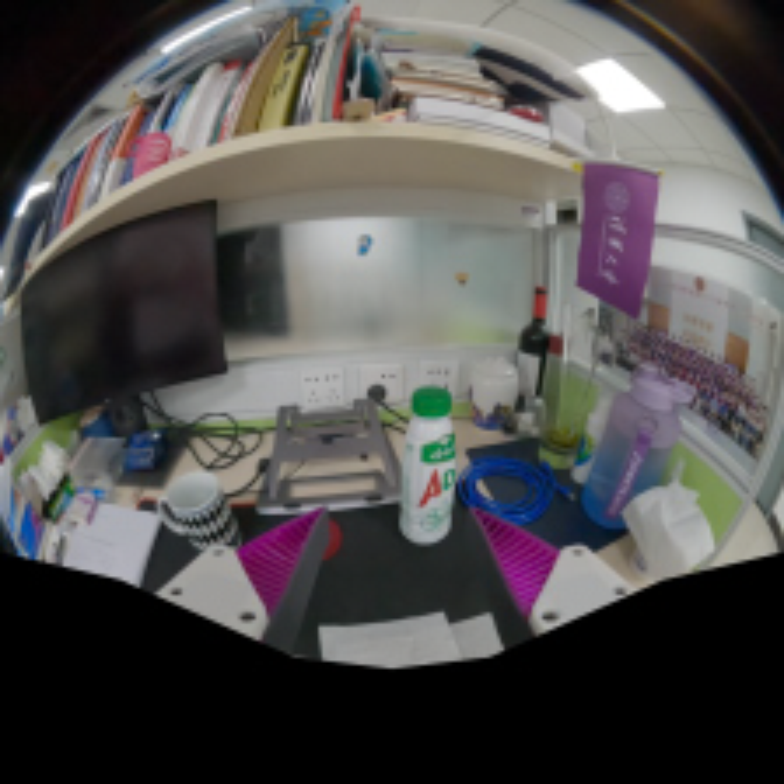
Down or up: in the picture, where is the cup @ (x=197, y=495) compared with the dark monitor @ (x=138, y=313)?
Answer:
down
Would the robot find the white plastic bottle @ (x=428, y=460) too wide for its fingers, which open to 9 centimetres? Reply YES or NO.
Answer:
NO.
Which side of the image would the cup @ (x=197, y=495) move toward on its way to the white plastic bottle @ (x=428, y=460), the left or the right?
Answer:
right
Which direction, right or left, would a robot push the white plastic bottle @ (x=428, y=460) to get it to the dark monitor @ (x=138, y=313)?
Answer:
left
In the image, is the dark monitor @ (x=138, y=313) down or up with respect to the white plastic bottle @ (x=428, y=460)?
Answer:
up
